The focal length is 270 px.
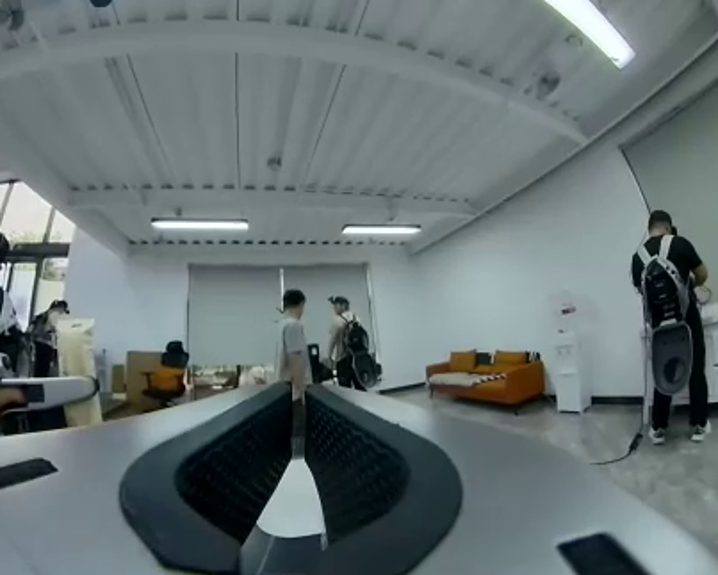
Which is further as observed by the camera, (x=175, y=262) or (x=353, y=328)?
(x=175, y=262)

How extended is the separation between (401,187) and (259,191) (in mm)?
1790

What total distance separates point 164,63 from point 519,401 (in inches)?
181.81

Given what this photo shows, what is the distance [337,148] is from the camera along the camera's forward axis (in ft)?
7.77

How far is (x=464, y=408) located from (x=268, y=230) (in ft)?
12.84

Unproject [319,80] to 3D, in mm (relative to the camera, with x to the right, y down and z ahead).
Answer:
(-219, -1447, 1553)

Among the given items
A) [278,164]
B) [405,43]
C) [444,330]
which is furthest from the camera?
[444,330]

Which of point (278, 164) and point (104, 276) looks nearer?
point (278, 164)

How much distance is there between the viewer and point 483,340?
4140mm

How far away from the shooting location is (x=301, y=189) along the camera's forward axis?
9.806 ft

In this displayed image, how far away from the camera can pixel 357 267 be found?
5490 mm

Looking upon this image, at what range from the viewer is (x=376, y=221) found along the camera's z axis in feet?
14.18

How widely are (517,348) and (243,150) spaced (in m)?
4.13

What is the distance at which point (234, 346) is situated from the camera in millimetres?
4391

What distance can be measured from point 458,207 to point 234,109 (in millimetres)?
3350

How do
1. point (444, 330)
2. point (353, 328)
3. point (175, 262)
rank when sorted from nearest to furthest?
1. point (353, 328)
2. point (175, 262)
3. point (444, 330)

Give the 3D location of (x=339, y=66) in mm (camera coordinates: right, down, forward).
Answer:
(-68, -1477, 1463)

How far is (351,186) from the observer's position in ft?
10.21

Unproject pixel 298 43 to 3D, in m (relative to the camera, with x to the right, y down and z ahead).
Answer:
(-0.272, -1.337, 1.099)

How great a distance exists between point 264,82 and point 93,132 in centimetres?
158.9

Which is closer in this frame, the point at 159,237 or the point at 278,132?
the point at 278,132

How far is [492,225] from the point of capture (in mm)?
3884

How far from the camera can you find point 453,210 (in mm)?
3882
